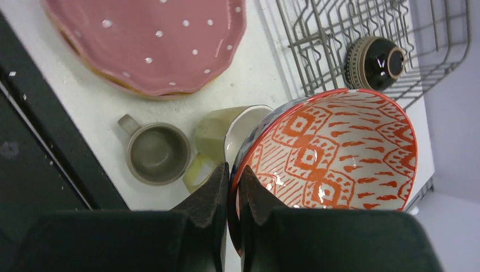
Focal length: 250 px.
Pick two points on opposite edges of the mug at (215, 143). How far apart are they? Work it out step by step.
Physical size ≈ 10.1 cm
Edges: (186, 186), (242, 106)
Size in the image = √((242 − 186)² + (186 − 106)²) = 98 px
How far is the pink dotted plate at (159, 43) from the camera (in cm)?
25.0
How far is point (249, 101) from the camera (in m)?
0.366
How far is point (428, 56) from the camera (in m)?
0.577
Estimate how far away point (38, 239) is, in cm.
3.1
